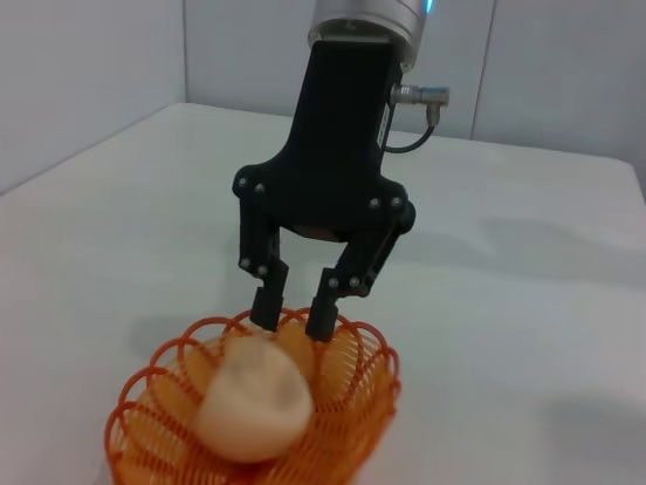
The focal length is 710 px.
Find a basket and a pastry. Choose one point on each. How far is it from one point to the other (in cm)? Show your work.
Basket: pixel (376, 393), depth ≈ 38.7 cm
Pastry: pixel (254, 400), depth ≈ 35.2 cm
Offset in the image plane ≈ 6.4 cm
Depth offset = 38.7 − 35.2 = 3.5 cm
Straight-line distance = √(offset in the image plane² + depth offset²) = √(6.4² + 3.5²) = 7.3 cm
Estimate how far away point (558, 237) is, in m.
0.651
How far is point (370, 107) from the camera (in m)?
0.334
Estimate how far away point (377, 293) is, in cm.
54.7
